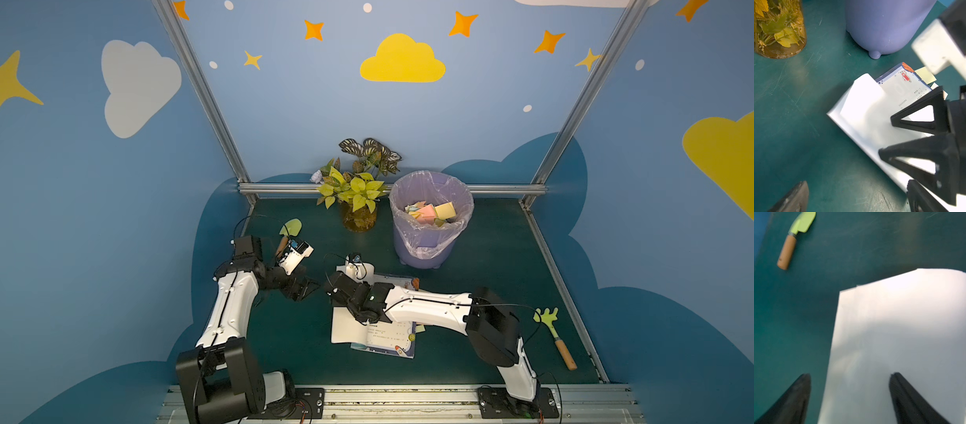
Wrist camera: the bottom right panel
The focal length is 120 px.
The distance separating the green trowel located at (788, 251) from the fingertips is 34 centimetres.
